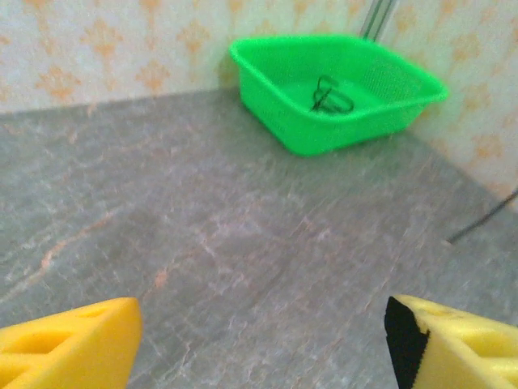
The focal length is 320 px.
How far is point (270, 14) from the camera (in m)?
0.576
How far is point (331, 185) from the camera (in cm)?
47.9
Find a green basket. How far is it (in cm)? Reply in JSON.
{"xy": [387, 89], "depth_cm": 67.9}
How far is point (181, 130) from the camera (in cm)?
50.4
